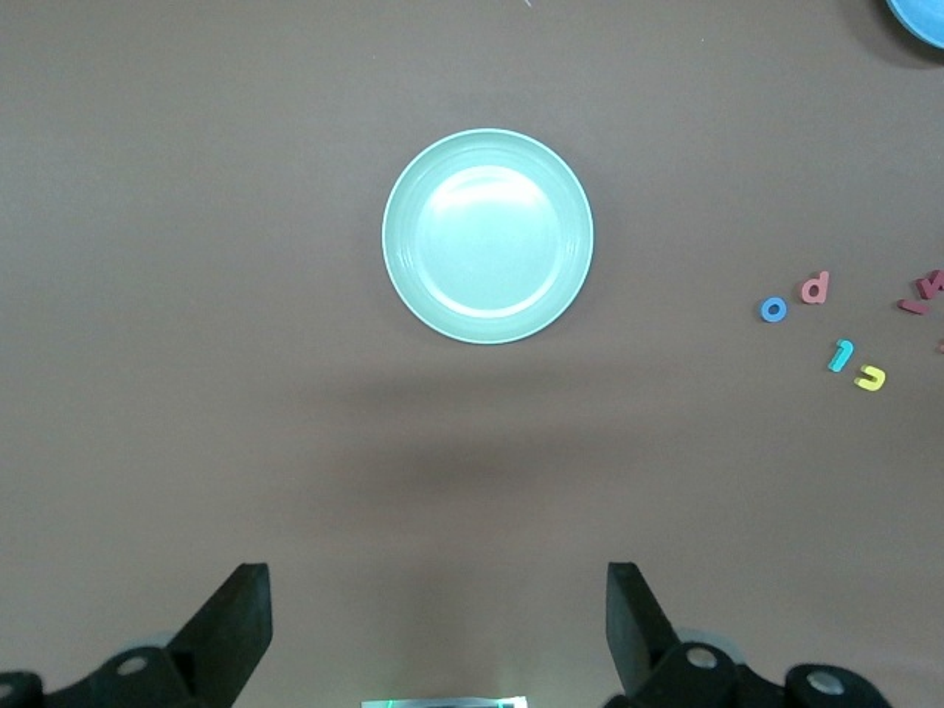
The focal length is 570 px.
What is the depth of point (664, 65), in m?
0.527
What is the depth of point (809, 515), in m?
0.617
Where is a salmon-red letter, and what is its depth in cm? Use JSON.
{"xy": [814, 286], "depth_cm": 56.5}
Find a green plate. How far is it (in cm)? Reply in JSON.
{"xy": [488, 236], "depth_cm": 55.4}
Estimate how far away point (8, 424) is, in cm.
60.0
